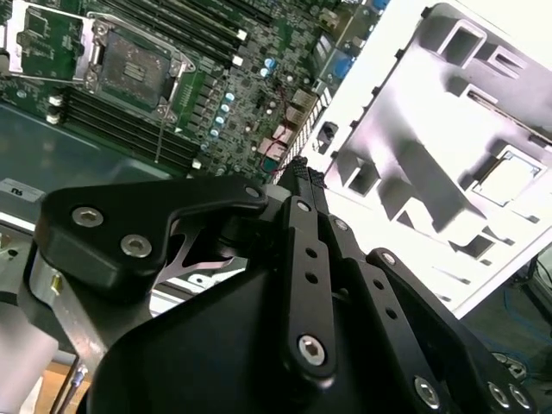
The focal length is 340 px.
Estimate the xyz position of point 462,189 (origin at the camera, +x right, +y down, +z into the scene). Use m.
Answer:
(0.216, -0.018, 0.390)

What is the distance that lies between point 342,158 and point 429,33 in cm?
14.4

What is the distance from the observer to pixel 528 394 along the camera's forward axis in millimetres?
80

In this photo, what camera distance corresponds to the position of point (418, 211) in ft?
1.357

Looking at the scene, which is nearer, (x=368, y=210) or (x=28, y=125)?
(x=28, y=125)

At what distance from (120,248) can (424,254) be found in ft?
1.489

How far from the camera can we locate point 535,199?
407 millimetres

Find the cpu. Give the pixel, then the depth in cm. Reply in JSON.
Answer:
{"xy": [510, 178], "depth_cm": 36.8}

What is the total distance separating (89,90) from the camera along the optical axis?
334 mm

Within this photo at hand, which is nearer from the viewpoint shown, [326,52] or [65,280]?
[65,280]

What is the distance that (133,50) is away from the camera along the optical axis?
315 mm

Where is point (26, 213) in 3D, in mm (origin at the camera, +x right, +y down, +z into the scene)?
(-190, 6, 259)

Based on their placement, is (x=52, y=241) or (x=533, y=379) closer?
(x=52, y=241)

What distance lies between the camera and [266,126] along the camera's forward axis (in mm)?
350

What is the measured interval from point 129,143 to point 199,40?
5.21 inches

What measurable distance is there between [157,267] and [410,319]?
0.244 feet

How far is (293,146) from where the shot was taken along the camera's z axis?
31.1cm

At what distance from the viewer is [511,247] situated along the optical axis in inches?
17.55
